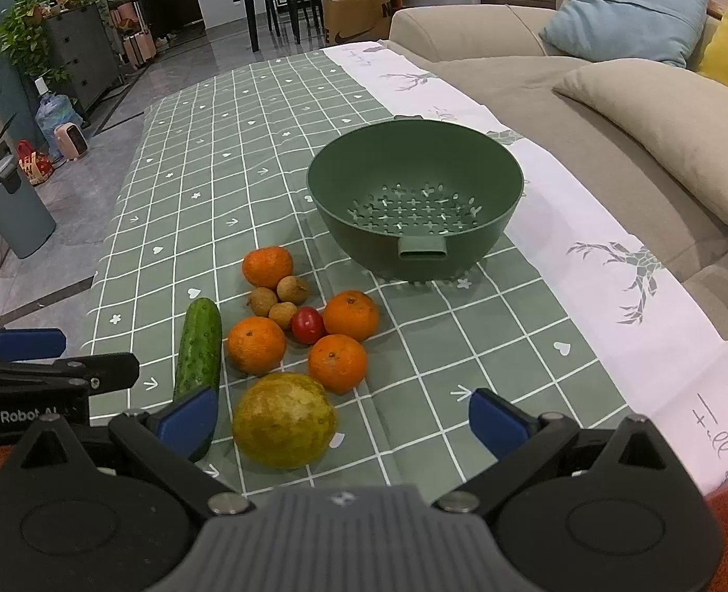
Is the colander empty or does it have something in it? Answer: It is empty.
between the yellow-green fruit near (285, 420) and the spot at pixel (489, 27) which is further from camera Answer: the spot at pixel (489, 27)
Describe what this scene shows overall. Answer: A gripper faces a table covered with a green checked cloth, on which sit a group of fruits, a cucumber and a dark green colander. A beige sofa with cushions is on the right, and a grey floor with some household items is on the left.
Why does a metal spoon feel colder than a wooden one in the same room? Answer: Metal conducts heat away from your hand faster than wood does.
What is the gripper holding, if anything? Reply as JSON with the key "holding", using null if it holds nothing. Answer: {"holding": null}
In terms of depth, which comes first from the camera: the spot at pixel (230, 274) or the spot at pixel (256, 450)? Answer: the spot at pixel (256, 450)
